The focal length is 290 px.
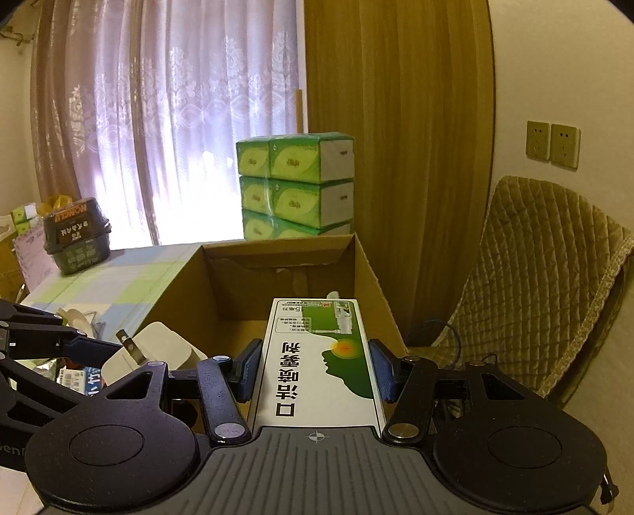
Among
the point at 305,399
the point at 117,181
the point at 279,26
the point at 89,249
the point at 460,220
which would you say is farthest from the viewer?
the point at 117,181

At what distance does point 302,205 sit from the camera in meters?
0.53

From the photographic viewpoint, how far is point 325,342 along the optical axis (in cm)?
13.6

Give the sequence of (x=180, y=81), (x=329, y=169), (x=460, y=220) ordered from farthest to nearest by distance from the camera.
(x=180, y=81) > (x=460, y=220) > (x=329, y=169)

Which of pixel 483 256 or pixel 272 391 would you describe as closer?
pixel 272 391

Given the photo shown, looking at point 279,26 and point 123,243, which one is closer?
point 279,26

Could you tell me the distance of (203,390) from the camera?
7.5cm

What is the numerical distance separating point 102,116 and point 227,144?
30.68 inches

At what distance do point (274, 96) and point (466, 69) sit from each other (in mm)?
961

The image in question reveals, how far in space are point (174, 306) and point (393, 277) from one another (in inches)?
25.12

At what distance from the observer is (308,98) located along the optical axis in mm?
587

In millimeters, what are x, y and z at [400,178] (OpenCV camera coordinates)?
(211, -236, 683)

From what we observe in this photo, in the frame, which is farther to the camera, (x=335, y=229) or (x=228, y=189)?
(x=228, y=189)

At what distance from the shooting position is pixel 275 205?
0.58 meters

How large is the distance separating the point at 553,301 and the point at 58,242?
108.8cm

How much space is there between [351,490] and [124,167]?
1728 millimetres

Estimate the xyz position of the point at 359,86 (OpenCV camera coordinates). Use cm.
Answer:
(10.2, -42.9, 57.6)

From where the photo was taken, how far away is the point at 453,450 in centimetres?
4.8

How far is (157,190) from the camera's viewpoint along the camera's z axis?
1397mm

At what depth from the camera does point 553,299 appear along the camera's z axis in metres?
0.42

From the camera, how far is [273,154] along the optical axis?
536 millimetres

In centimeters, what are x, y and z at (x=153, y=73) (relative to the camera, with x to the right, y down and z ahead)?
(-82.2, -103.1, 110.4)

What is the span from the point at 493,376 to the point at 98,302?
25.47 inches
